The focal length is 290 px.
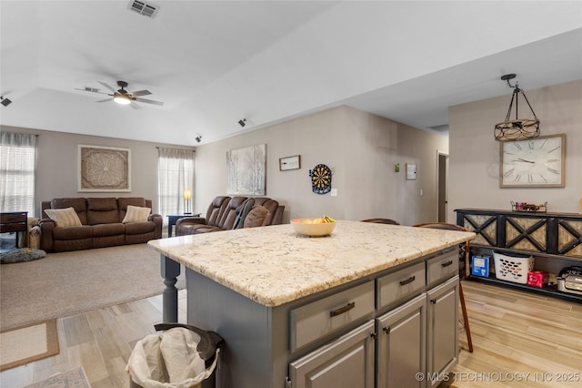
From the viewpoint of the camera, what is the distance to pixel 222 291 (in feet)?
3.77

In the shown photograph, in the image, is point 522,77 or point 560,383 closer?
point 560,383

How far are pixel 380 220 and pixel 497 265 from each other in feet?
6.36

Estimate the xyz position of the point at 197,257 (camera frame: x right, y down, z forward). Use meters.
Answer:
(-0.42, 0.28, 1.29)

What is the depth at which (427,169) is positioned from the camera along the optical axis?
6219 millimetres

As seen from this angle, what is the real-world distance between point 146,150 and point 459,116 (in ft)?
23.5

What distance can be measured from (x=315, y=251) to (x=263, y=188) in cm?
456

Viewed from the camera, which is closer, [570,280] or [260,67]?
[570,280]

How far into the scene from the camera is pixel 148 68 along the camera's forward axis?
172 inches

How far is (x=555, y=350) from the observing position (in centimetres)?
221

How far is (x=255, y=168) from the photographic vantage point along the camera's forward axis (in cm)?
611

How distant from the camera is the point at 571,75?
321 centimetres

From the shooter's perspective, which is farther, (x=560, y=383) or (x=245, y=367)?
(x=560, y=383)

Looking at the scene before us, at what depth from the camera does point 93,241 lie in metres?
5.77

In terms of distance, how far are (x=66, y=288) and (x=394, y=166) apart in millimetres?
5243

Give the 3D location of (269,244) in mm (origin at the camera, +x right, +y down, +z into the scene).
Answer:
(-119, 282, 1601)

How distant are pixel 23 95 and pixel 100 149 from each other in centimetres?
185

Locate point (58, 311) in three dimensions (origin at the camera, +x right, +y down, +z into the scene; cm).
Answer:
(-233, 117, 287)

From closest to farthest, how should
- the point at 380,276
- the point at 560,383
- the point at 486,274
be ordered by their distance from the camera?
the point at 380,276, the point at 560,383, the point at 486,274

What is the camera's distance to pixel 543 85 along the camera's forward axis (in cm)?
352

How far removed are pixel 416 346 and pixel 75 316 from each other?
304cm

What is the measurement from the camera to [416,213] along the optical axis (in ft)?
19.3

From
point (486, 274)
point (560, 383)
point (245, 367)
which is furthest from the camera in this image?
point (486, 274)
